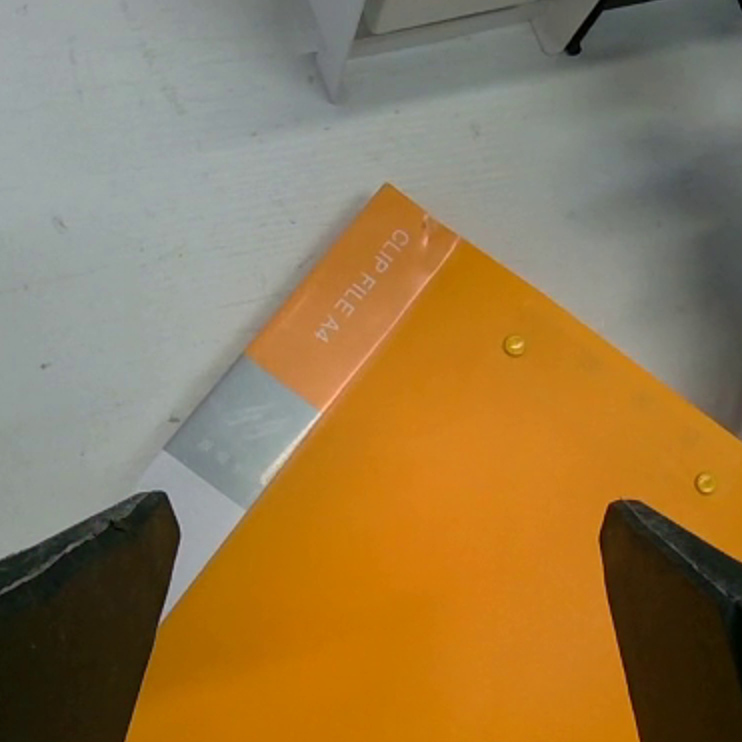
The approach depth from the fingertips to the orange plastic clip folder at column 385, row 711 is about 0.4in.
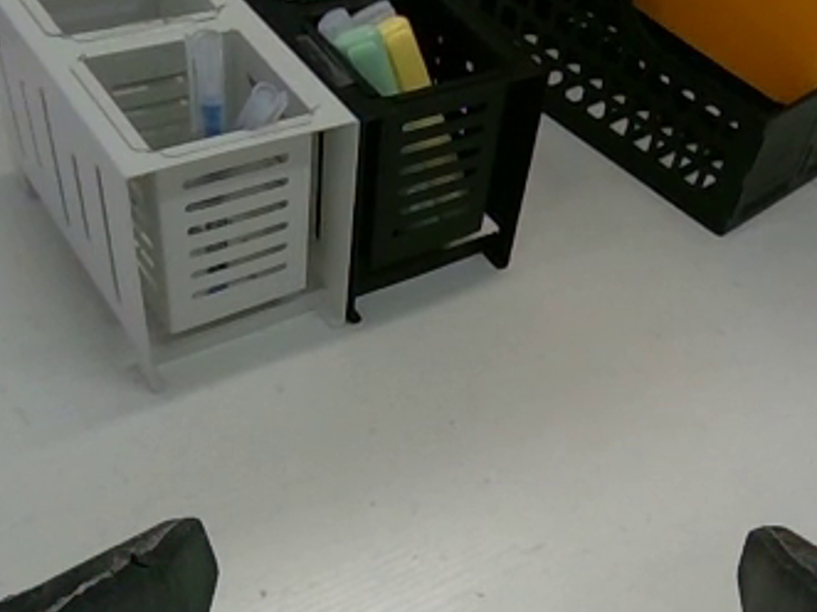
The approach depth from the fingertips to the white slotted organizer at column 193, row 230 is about 10.2in.
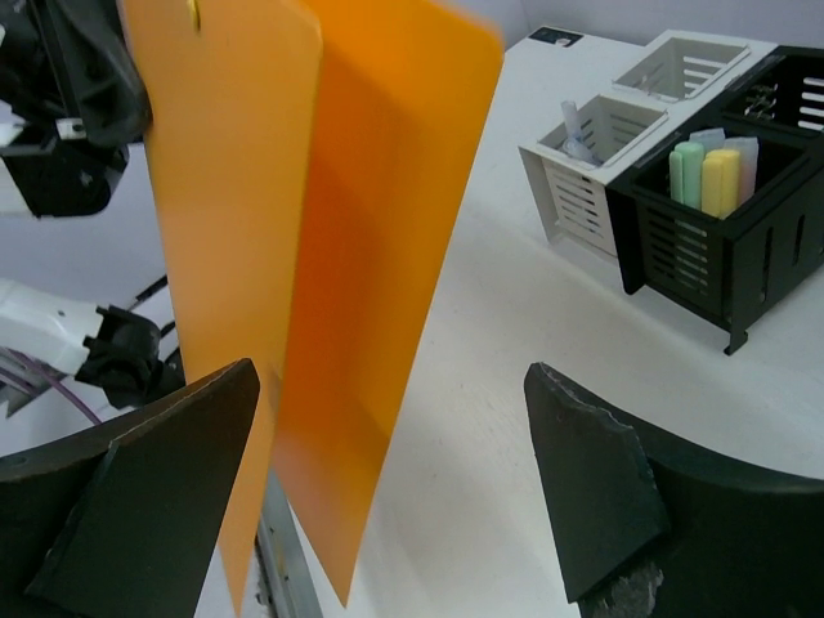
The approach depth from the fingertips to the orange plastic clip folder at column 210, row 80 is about 3.0in.
